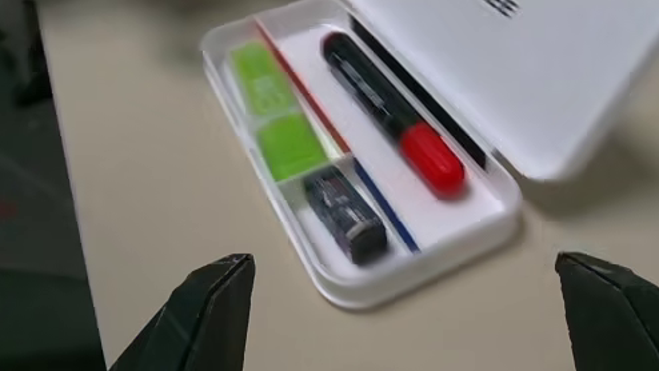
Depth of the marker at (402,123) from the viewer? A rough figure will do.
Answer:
23 centimetres from the camera.
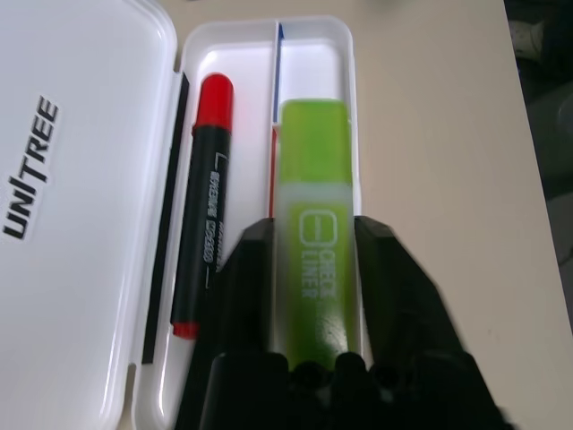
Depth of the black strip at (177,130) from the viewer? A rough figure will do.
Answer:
18 centimetres from the camera.
